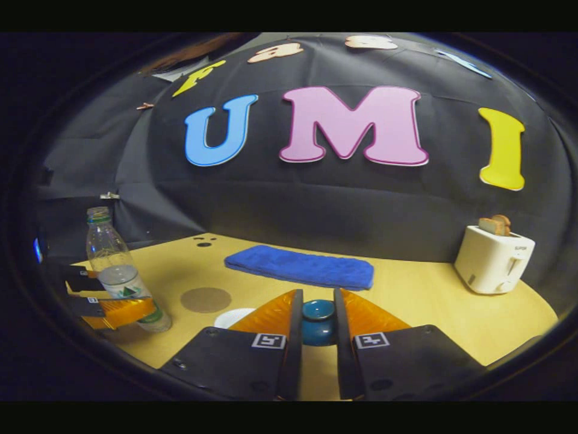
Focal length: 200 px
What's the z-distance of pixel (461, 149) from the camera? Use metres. Depth: 0.298 metres.
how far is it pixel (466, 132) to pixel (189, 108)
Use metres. Close to 0.999 metres.
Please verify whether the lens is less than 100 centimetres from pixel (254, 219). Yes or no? yes
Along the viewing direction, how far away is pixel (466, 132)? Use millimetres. Roughly 279 millimetres.
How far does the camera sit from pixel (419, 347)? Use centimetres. The depth is 4.5 centimetres.
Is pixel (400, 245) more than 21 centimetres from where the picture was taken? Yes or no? yes
